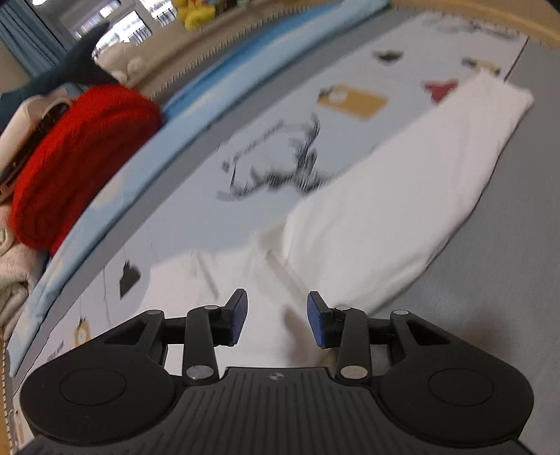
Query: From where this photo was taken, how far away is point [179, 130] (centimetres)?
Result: 52.8
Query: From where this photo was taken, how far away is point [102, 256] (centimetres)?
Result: 45.4
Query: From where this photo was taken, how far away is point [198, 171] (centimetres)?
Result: 43.0
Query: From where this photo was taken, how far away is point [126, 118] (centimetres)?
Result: 53.5
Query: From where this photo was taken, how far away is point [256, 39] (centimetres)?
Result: 73.6
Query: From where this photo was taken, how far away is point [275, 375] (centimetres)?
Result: 5.8
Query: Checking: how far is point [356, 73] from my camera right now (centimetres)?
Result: 39.2
